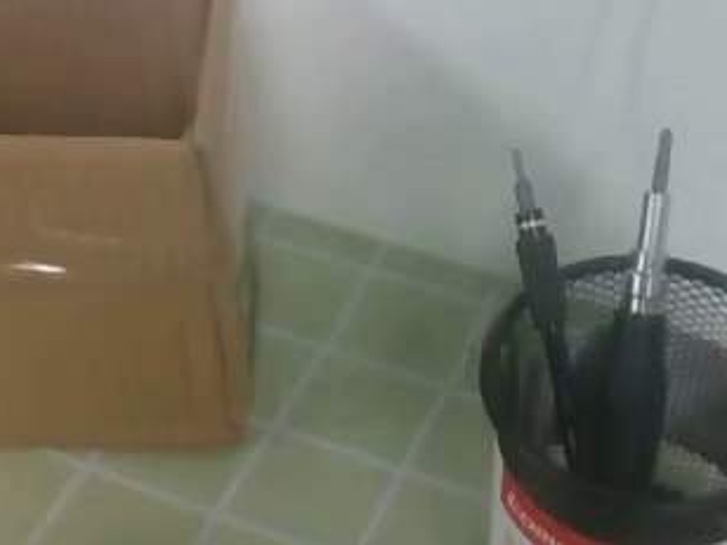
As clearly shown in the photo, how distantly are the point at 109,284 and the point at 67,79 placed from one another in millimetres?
139

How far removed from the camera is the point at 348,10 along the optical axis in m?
0.591

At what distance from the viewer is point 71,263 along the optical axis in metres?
0.515

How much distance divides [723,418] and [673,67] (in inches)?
5.95

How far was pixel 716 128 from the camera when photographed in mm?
559

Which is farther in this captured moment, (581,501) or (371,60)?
(371,60)

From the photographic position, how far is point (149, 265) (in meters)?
0.514

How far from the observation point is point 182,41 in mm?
608

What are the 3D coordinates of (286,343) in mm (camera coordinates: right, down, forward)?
(-34, 32, 642)

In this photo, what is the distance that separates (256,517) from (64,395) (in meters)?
0.087

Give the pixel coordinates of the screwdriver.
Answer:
(645, 289)

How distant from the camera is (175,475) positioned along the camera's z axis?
1.881ft

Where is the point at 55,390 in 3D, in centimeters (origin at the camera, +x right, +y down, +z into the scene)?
(-11.7, 4.4, 55.6)

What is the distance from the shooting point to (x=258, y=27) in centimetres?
61.7

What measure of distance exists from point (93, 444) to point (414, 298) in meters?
0.168

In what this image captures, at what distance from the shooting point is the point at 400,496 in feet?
1.849

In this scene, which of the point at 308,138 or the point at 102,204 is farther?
the point at 308,138
